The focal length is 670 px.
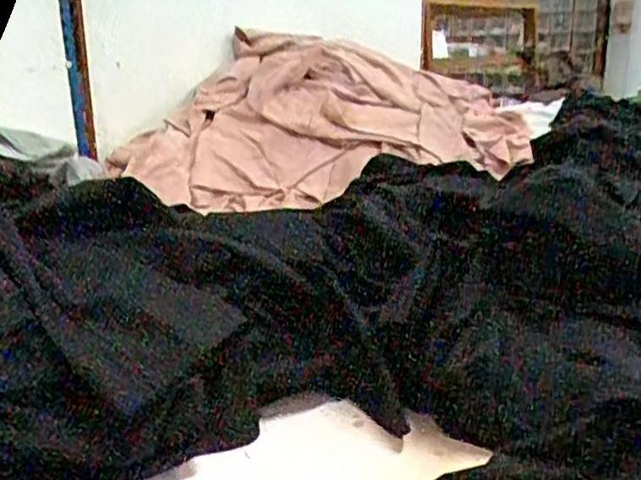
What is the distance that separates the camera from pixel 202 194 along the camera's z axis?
126.4 cm

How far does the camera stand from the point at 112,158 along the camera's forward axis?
1.344 metres

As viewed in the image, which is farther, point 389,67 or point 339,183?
point 389,67

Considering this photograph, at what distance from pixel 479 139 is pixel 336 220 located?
883mm

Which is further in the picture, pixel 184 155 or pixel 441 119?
pixel 441 119

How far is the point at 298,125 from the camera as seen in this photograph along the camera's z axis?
4.490 feet

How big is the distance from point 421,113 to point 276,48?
13.76 inches

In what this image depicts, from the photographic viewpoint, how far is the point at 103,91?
1.330 meters

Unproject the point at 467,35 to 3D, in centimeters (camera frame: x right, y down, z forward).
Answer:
(49.2, -68.8, 226.1)

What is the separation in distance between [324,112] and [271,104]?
11.0cm

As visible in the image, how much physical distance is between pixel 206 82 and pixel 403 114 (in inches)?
16.72

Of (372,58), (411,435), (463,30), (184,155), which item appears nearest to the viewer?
(411,435)

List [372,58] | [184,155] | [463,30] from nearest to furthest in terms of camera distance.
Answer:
[184,155] → [372,58] → [463,30]

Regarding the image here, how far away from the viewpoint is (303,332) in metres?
0.700

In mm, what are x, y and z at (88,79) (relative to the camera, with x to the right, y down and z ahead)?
(-458, -318, 1329)

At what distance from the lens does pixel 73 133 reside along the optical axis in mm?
1276

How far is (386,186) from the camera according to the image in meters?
1.293

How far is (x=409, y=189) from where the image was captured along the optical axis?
1251 mm

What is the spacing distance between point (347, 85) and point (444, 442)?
3.170 feet

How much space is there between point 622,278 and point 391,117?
73.8 cm

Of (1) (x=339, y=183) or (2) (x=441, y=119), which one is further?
(2) (x=441, y=119)

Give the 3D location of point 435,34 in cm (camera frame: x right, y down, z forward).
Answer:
(37.8, -67.9, 222.2)

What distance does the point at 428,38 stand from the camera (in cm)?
223.3
